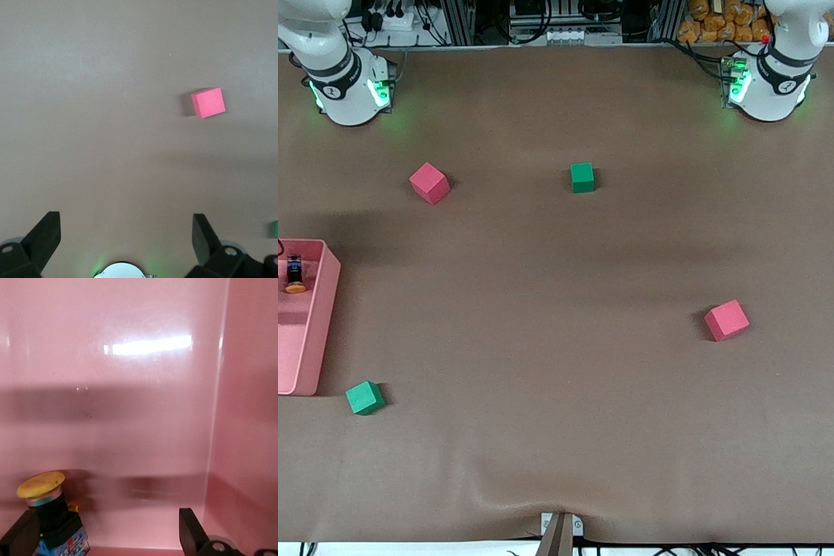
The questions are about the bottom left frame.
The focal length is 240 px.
What two moves in the plane normal to the approach direction would put the TCP in line with the button at (54, 521), in cm?

4.5 cm left, 1.9 cm down

How far is the button at (54, 521) in front of your fingers, counting only the gripper's forward direction, in cm?

around 2.4 cm

